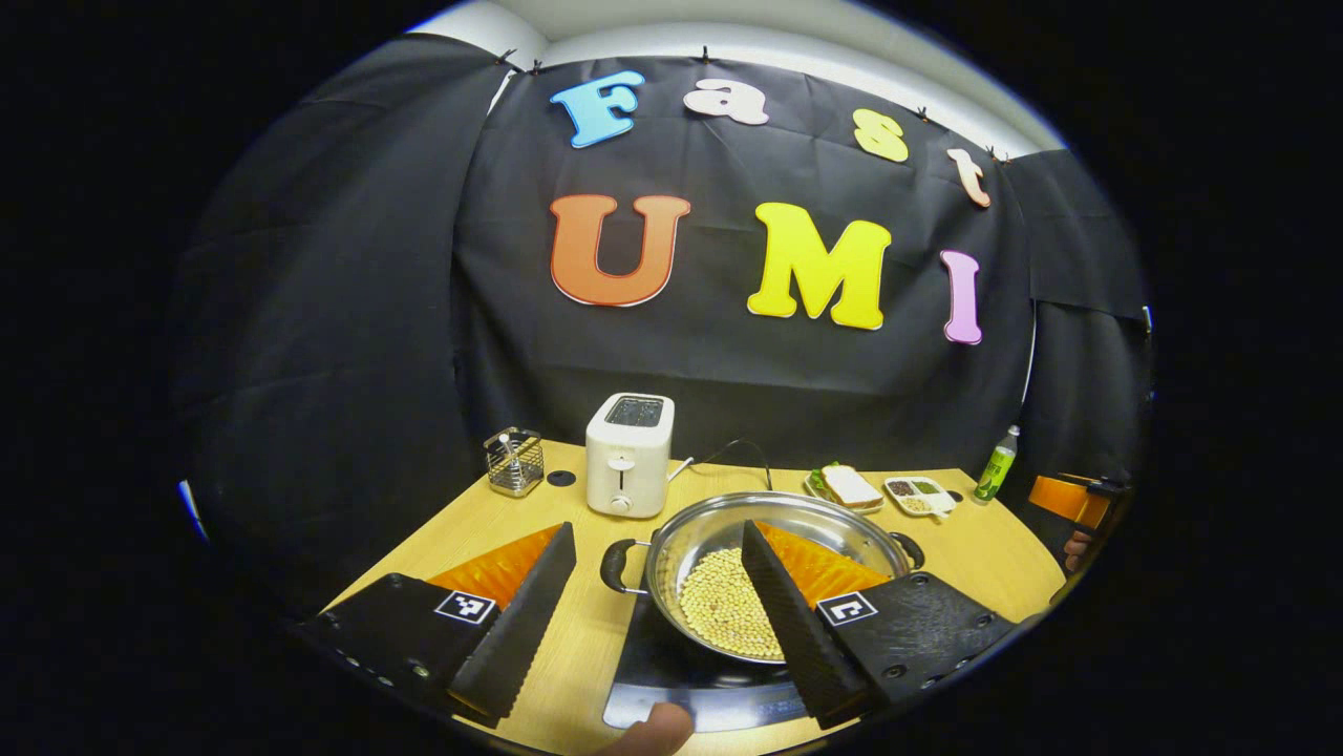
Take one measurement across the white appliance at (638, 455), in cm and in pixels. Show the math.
True span ≈ 11.5 cm
Edges: (587, 451), (668, 458)
Span in the image = √((668 − 587)² + (458 − 451)²) = 81 px
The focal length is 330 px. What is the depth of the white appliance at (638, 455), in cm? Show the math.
Distance = focal length × true span / span in the image = 330 × 11.5 / 81 = 46.9 cm
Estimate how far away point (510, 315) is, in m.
0.71
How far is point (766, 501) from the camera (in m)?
0.38
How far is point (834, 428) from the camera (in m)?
0.72
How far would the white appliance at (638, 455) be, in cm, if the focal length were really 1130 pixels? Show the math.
Distance = focal length × true span / span in the image = 1130 × 11.5 / 81 = 160.4 cm
